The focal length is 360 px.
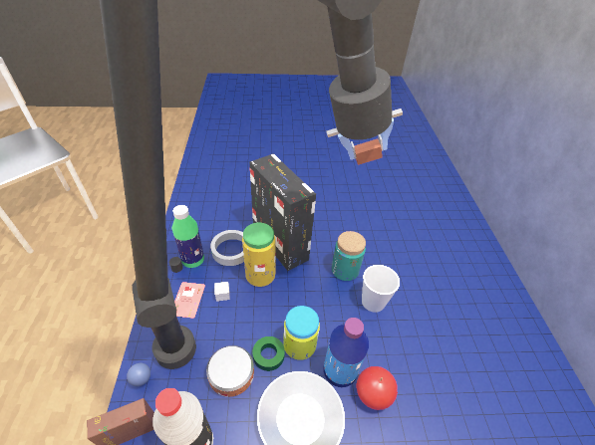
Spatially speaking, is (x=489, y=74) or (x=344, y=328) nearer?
(x=344, y=328)

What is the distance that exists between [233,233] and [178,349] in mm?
320

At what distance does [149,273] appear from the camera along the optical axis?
1.621 feet

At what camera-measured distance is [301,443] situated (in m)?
0.593

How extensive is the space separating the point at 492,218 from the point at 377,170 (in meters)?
0.355

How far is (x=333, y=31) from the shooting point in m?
0.395

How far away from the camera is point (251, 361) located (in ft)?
2.152

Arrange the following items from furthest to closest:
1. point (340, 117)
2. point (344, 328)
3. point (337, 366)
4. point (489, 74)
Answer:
point (489, 74) > point (337, 366) > point (344, 328) > point (340, 117)

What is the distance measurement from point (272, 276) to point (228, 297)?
10.6 centimetres

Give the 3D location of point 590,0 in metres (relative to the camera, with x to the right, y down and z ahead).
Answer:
(0.541, -0.411, 0.678)

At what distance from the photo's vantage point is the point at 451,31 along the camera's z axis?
1194mm

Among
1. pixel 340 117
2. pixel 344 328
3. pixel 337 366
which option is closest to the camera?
pixel 340 117

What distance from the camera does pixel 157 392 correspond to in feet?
2.105

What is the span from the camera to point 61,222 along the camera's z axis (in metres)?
2.149

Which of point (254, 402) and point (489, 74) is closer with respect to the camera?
point (254, 402)

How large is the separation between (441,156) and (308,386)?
892 mm

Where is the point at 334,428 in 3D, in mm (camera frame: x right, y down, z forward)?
(62, 347, 602)

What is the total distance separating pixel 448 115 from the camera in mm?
1213

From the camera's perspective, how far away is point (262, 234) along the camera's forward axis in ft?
2.386

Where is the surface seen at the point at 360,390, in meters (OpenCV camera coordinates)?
(0.108, 0.292, 0.621)

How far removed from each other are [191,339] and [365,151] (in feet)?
1.541

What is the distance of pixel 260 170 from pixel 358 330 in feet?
1.270
